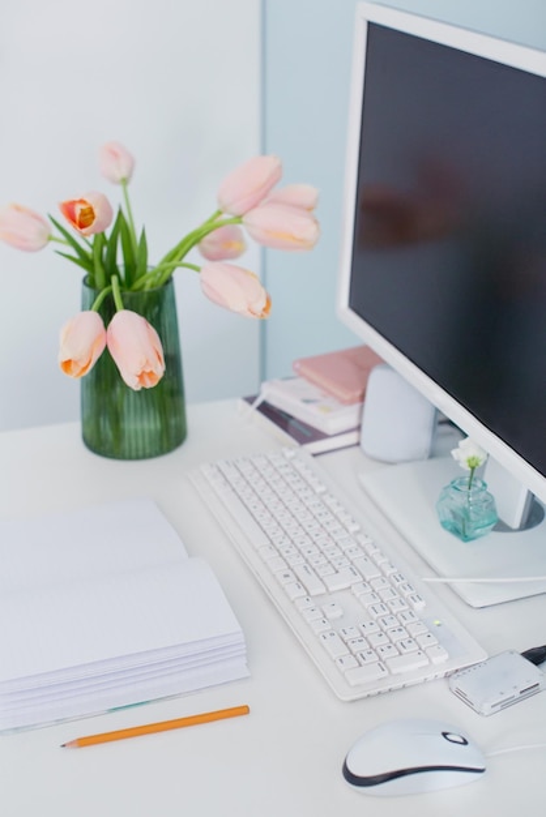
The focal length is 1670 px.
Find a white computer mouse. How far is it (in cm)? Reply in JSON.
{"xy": [412, 758], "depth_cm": 140.6}
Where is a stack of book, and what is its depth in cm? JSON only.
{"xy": [318, 400], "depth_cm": 194.5}
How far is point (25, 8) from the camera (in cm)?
226.1
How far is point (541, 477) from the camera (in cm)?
156.2
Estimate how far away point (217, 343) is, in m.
2.62
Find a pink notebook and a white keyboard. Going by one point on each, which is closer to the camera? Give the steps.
Pink notebook: at (340, 372), depth ~ 196.7 cm
White keyboard: at (335, 574), depth ~ 162.7 cm
Compare the depths: 162.7 < 196.7
Closer: white keyboard
